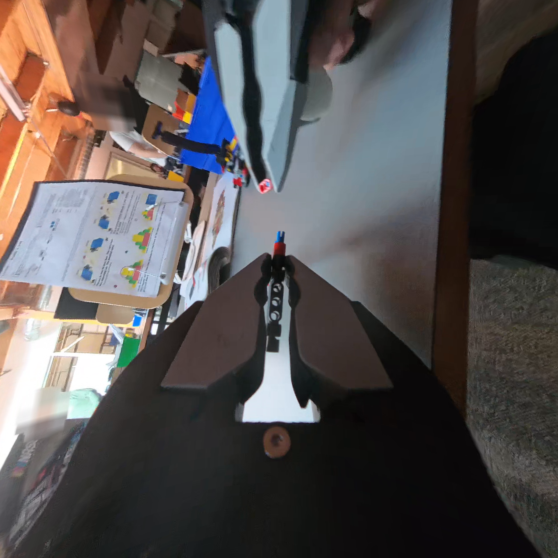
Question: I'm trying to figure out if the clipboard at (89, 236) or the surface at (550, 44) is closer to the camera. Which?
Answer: the surface at (550, 44)

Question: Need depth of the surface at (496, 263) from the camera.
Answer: 63.9 centimeters

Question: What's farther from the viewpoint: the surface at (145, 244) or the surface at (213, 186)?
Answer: the surface at (213, 186)

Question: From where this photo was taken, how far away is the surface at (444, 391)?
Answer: 6.3 centimeters

